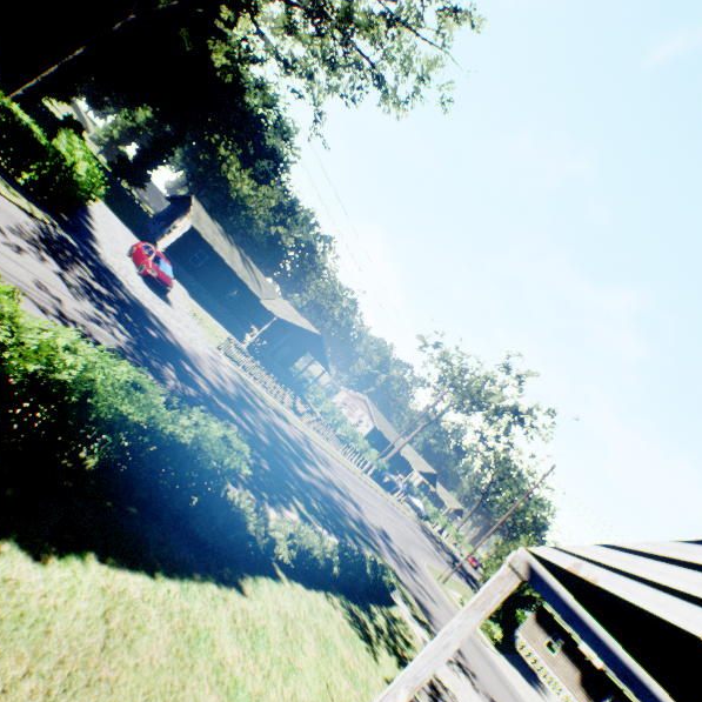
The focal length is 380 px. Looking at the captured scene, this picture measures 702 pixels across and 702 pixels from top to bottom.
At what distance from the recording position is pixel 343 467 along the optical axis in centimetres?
3115

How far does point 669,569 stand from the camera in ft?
6.96

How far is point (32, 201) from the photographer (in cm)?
1568

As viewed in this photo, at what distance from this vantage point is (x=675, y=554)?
2.19 meters

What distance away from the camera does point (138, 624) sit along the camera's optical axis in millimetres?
4963

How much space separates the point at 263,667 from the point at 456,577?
121 feet

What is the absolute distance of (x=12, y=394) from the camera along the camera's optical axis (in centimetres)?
478

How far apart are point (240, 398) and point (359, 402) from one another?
4441cm

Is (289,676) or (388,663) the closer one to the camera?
(289,676)

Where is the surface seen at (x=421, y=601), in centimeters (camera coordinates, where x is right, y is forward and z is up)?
(344, 1802, -1220)

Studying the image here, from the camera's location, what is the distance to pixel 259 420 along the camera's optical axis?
757 inches

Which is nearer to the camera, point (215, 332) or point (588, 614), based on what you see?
point (588, 614)

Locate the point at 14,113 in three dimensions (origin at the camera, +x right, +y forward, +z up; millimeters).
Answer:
(-13051, 15042, 9195)

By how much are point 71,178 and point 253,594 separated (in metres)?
18.6

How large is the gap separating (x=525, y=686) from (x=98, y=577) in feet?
95.8

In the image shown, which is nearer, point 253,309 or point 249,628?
point 249,628

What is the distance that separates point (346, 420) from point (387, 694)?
4418 cm

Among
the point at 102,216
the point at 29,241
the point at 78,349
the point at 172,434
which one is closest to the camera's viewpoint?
the point at 78,349

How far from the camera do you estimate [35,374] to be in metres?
4.81

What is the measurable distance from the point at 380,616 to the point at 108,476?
411 inches

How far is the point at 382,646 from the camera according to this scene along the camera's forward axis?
34.7ft

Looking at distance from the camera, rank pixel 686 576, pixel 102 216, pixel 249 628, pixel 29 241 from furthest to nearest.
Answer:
1. pixel 102 216
2. pixel 29 241
3. pixel 249 628
4. pixel 686 576

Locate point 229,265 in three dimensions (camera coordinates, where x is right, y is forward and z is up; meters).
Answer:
(-11.72, 36.89, 8.25)
